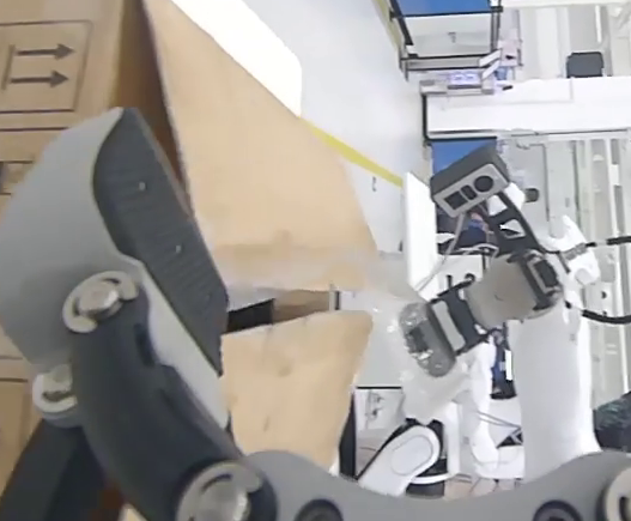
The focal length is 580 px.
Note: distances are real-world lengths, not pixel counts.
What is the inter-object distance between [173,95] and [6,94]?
57 mm

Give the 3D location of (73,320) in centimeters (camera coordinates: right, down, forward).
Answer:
(-3.1, 0.7, 8.5)

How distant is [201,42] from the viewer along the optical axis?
0.24 meters

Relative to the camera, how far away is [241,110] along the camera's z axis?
269 millimetres

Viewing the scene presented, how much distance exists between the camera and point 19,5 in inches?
8.20

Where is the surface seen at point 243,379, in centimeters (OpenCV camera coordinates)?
(-2.9, 4.8, 26.4)

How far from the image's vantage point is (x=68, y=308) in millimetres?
87

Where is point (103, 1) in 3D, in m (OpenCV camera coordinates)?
(-0.075, -0.089, 0.201)

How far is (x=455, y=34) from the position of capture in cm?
526.4

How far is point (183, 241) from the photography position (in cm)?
11.4

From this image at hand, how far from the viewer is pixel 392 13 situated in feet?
16.13

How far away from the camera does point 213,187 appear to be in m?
0.21

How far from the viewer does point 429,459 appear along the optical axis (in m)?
2.01

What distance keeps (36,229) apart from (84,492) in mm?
37
